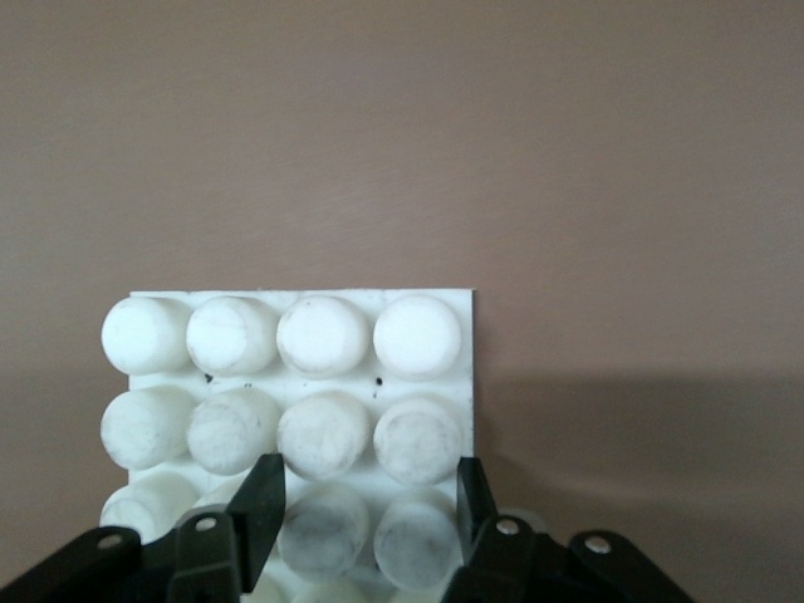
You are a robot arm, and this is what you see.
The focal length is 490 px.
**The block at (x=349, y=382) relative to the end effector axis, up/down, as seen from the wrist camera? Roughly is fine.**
up: 34 millimetres

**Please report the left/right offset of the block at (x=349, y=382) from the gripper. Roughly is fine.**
left: 8 millimetres

